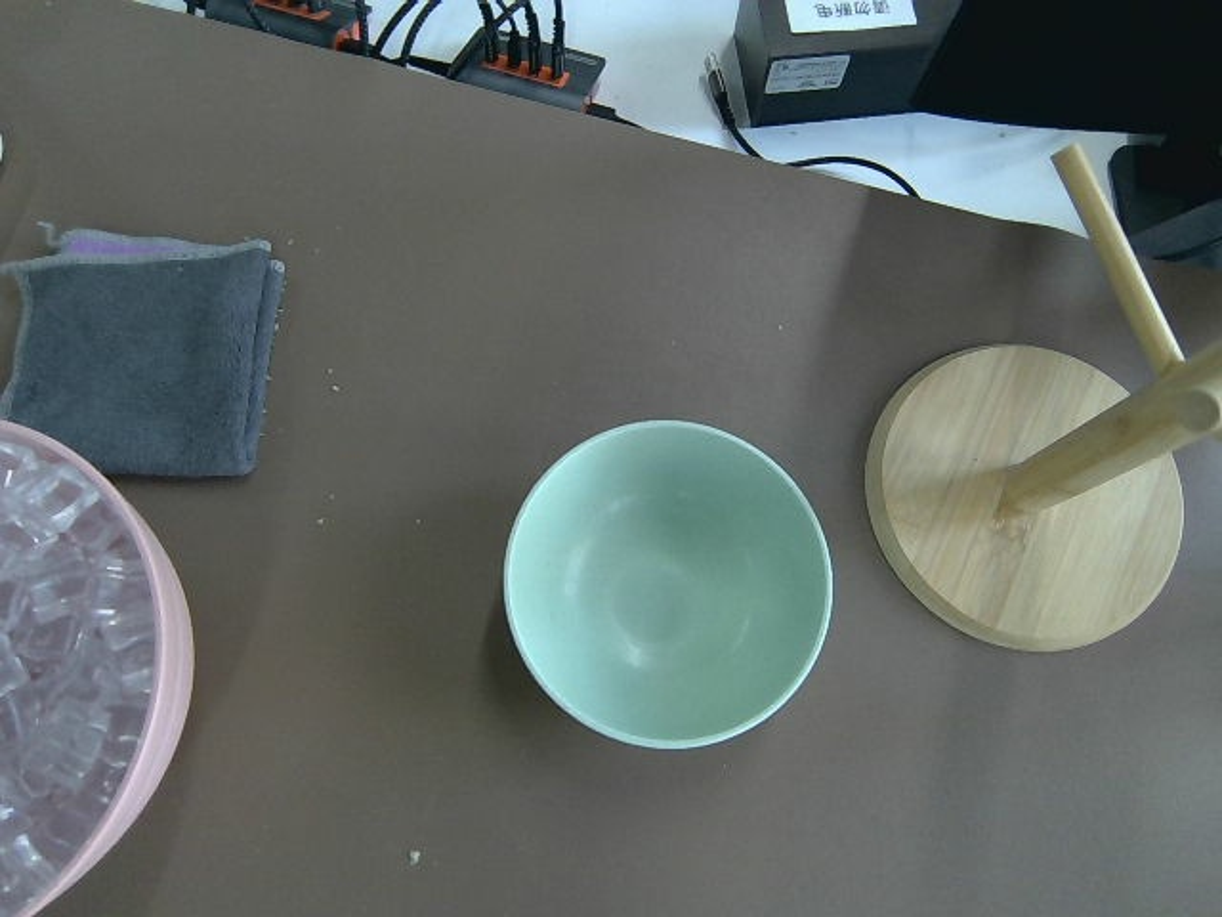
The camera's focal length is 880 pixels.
how wide the pale green bowl at pixel x=669, y=564 is? Tell me briefly.
Close to 133 millimeters.

What distance separates the pale green bowl at pixel x=669, y=564 from the camera? Tell me briefly.
Estimated at 407 millimeters.

